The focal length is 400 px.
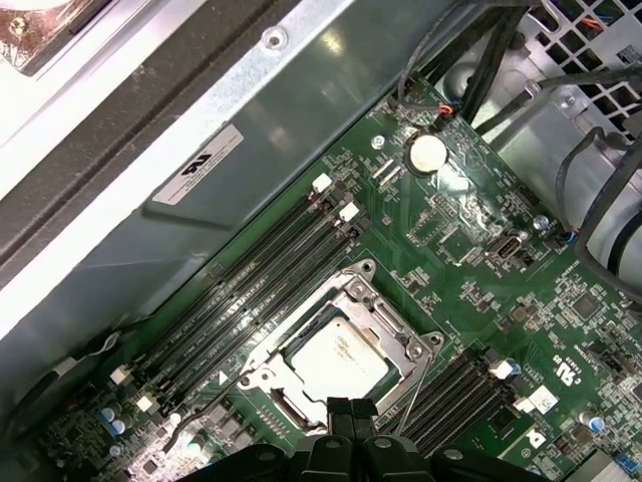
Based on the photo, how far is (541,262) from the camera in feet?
0.723

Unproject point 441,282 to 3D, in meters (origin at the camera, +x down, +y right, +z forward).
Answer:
(0.020, 0.067, 0.221)

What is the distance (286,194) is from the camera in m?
0.220

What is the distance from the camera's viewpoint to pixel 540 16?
8.24 inches

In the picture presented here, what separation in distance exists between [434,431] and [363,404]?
104mm

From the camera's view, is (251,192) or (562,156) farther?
(562,156)

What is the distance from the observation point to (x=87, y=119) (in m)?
0.073

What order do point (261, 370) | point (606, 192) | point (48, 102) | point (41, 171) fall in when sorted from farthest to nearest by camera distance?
point (48, 102), point (261, 370), point (606, 192), point (41, 171)

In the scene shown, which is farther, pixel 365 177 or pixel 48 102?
pixel 48 102

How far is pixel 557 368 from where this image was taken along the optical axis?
0.221m

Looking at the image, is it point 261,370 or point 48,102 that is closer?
point 261,370

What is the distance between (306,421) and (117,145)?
187 millimetres

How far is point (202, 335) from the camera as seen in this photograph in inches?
8.77

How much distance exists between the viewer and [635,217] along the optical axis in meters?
0.224

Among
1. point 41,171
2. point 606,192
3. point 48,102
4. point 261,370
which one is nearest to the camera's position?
point 41,171

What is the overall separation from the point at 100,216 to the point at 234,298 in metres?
0.151

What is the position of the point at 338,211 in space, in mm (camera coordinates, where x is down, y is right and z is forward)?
(-19, 10, 218)

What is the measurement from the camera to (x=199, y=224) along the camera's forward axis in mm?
160

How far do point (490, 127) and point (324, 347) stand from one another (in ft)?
0.528

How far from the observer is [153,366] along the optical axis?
0.727 ft

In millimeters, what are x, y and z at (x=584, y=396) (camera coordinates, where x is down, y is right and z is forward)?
(84, 148, 220)

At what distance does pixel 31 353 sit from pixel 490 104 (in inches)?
10.11

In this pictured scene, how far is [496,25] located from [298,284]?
0.187m
